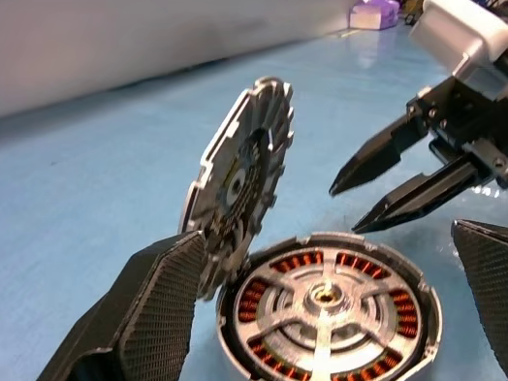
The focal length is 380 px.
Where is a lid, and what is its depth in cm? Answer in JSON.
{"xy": [230, 196], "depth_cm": 14.1}
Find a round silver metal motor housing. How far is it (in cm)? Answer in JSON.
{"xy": [332, 320], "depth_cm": 15.1}
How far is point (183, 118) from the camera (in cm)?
44.0
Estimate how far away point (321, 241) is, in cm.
19.0
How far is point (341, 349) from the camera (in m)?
0.14
